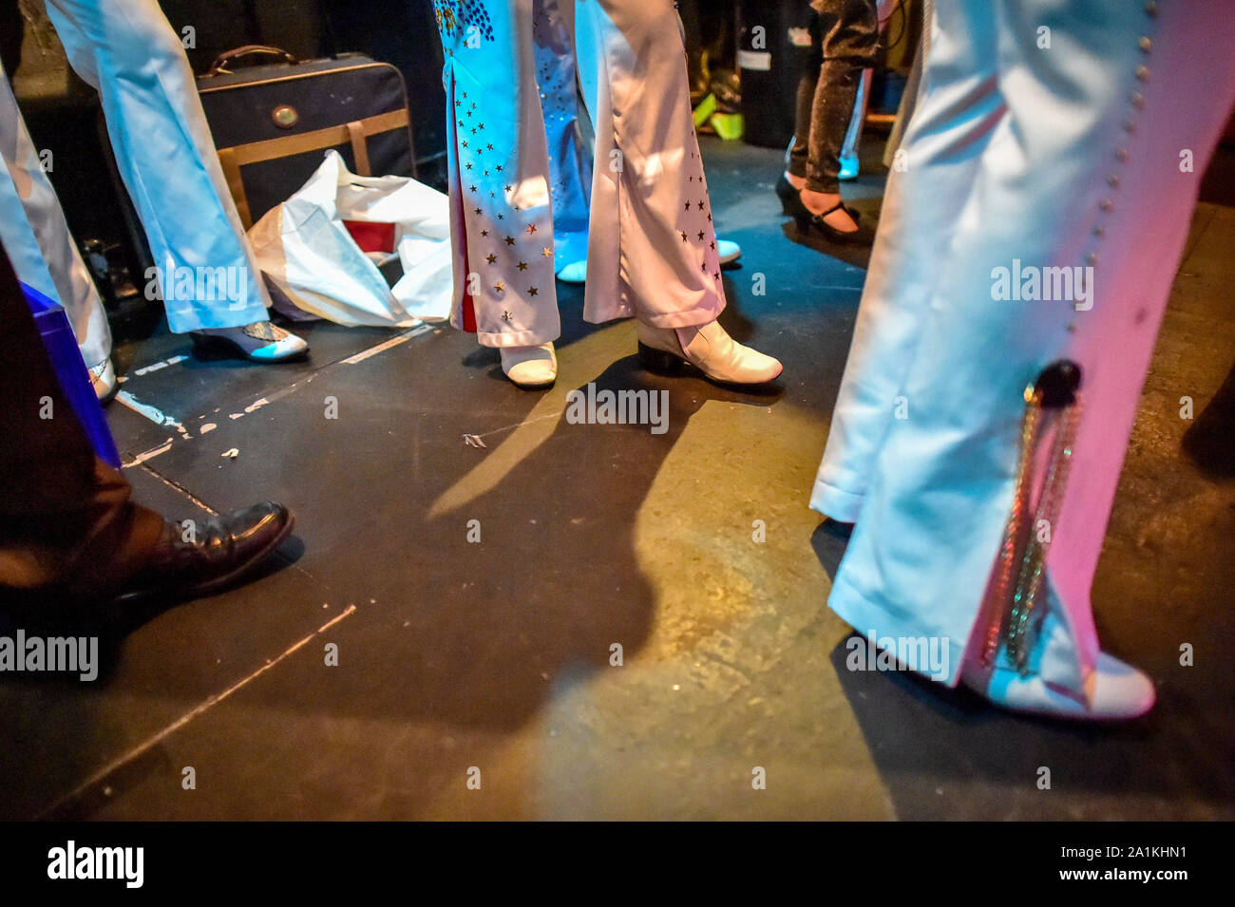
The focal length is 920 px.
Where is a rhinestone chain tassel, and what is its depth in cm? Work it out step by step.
Pixel: (1025, 531)
Edges: (1008, 659), (1040, 392)
Size in the image = sqrt((1040 - 1008)^2 + (659 - 392)^2) = 269 px
Actual size ≈ 25.5 cm
Distance = focal length * actual size / size in the image = 920 * 25.5 / 269 = 87.2 cm
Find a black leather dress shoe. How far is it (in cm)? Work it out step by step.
Pixel: (209, 553)
Edges: (115, 597), (291, 515)
Size in the image = sqrt((291 - 115)^2 + (597 - 515)^2) = 194 px
Actual size ≈ 24.1 cm
Distance = focal length * actual size / size in the image = 920 * 24.1 / 194 = 114.3 cm
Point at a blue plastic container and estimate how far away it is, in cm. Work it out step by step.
Pixel: (73, 373)
Edges: (31, 287), (115, 466)
Size in the image = sqrt((115 - 31)^2 + (466 - 287)^2) = 198 px
Actual size ≈ 22.9 cm
Distance = focal length * actual size / size in the image = 920 * 22.9 / 198 = 106.4 cm
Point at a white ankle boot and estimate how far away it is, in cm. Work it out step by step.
Pixel: (1065, 704)
Edges: (961, 679), (1153, 693)
Size in the image = sqrt((1153 - 961)^2 + (693 - 679)^2) = 193 px
Actual size ≈ 19.6 cm
Distance = focal length * actual size / size in the image = 920 * 19.6 / 193 = 93.4 cm
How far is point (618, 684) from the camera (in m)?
1.021
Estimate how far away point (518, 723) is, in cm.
98.3
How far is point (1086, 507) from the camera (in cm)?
86.7
